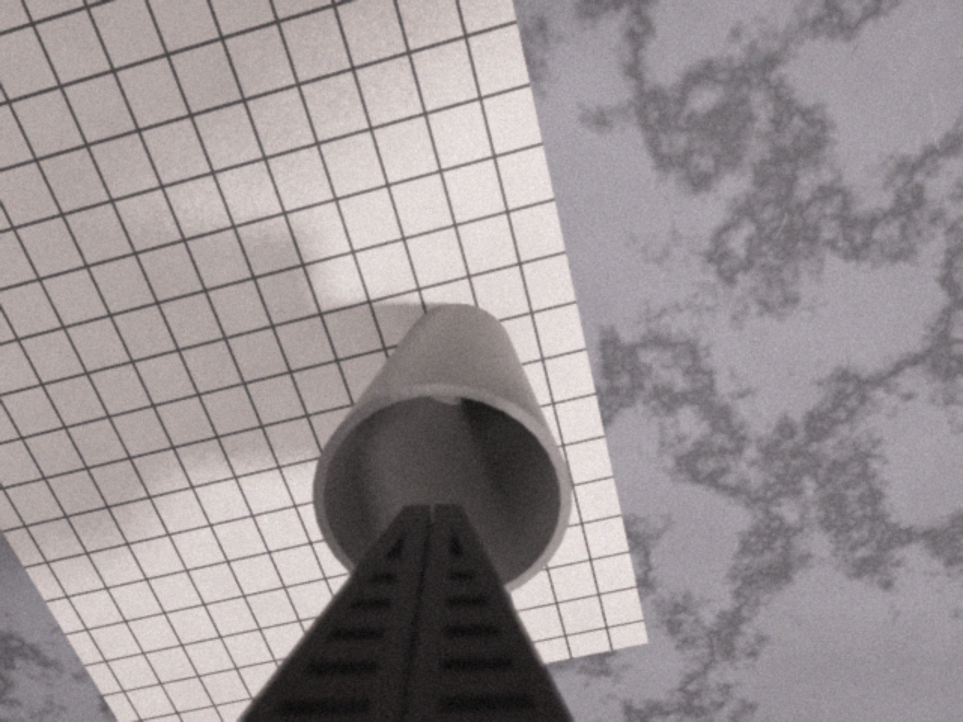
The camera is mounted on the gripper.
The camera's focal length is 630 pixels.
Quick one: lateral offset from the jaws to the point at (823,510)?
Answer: right: 6.8 inches
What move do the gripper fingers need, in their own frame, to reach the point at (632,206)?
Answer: right: 2.7 inches, up: 1.3 inches, forward: 6.6 inches
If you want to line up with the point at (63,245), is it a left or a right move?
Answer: left
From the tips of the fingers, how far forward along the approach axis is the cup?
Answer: 5.2 inches
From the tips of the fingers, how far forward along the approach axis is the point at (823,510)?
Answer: 6.7 inches
